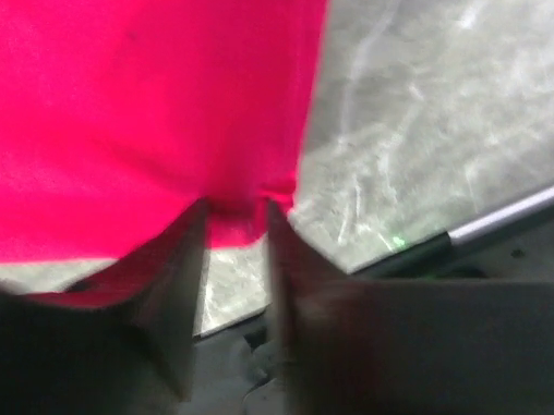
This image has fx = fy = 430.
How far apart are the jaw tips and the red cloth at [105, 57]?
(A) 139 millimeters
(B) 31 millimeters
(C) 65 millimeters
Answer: C
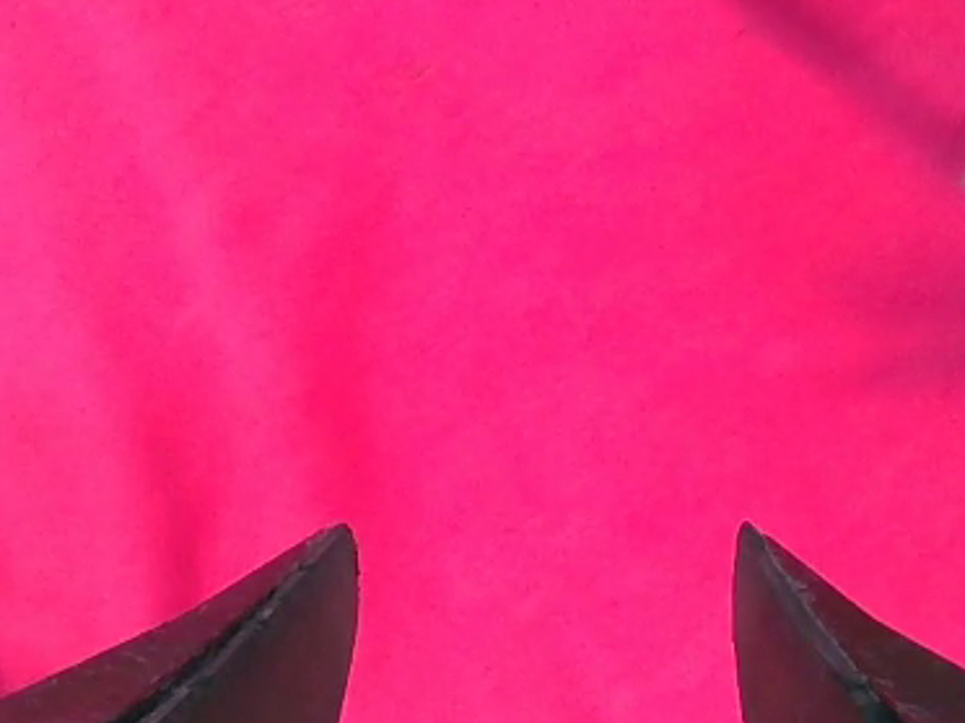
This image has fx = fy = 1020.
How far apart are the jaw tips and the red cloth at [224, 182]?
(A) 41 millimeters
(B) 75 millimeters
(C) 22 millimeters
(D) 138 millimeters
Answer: D
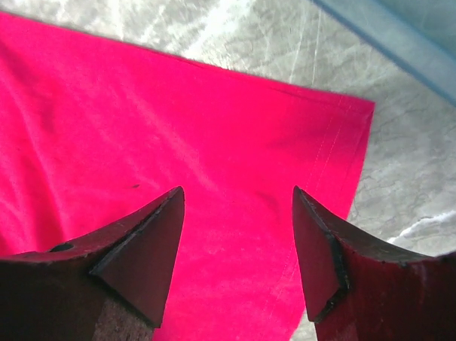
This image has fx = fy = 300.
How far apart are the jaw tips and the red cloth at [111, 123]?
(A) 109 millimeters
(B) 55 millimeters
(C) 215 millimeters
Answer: A
